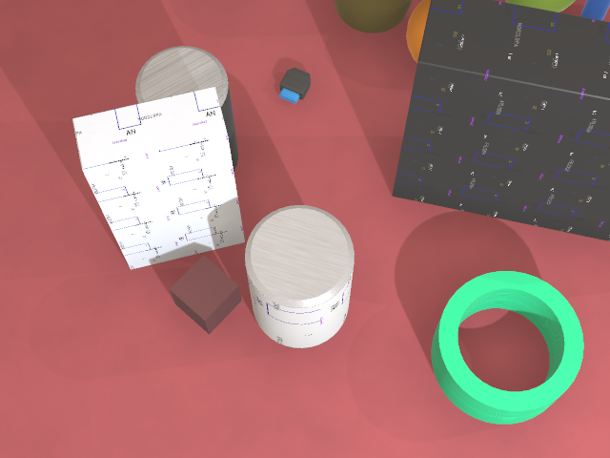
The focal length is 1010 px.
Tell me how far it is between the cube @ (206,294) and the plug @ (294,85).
20 cm

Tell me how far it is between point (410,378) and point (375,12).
30 cm

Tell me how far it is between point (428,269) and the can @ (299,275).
15 cm

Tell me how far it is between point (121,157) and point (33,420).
24 cm

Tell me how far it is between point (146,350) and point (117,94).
22 cm

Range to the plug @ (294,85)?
84 cm

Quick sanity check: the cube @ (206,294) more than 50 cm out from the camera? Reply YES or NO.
YES

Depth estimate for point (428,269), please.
79 cm

